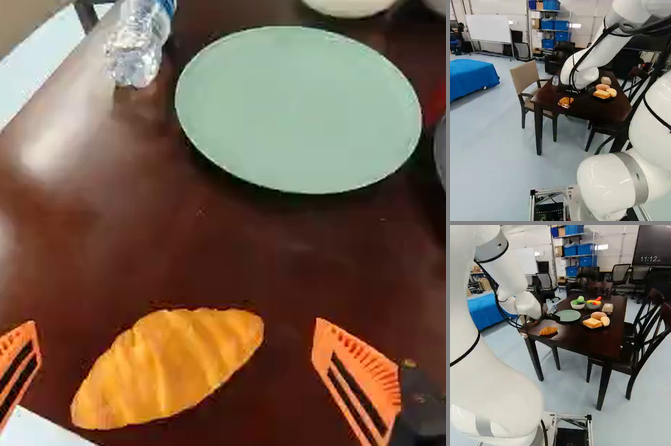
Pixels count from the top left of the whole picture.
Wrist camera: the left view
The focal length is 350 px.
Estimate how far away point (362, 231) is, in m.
0.318
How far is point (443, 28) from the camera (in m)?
0.456
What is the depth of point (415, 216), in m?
0.323
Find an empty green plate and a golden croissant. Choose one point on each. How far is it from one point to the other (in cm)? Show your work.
Empty green plate: pixel (297, 111), depth ≈ 38.4 cm
Golden croissant: pixel (168, 367), depth ≈ 22.2 cm
Offset in the image plane ≈ 26.4 cm
Depth offset = 38.4 − 22.2 = 16.2 cm
Total distance = √(offset in the image plane² + depth offset²) = √(26.4² + 16.2²) = 31.0 cm
